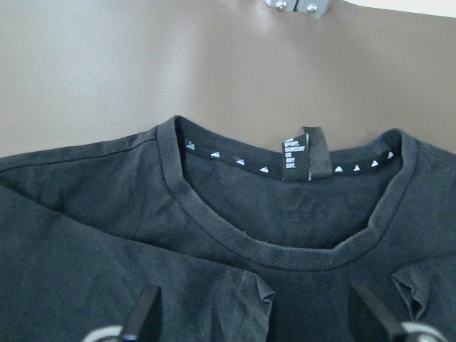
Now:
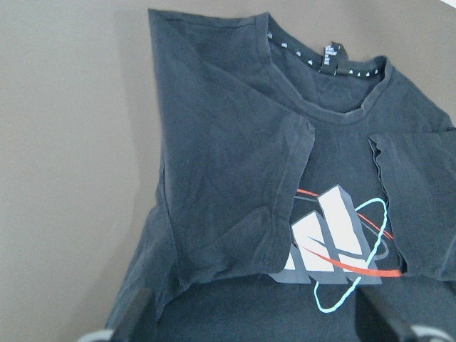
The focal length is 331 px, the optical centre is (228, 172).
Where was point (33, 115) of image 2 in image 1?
out of view
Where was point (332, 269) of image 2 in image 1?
out of view
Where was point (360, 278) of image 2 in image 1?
out of view
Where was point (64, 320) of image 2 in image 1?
out of view
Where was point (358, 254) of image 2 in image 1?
out of view
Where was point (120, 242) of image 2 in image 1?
out of view
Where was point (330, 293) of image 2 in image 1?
out of view
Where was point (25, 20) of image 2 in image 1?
out of view
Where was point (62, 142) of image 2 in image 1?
out of view
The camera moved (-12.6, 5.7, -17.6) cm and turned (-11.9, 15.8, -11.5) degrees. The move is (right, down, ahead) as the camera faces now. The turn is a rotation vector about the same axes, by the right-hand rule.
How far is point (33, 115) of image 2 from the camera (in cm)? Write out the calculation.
Match in image 1: out of view, so can't triangulate
Depth ~ 28.4 cm
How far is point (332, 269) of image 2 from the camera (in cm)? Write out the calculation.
Match in image 1: out of view, so can't triangulate
Depth ~ 34.5 cm
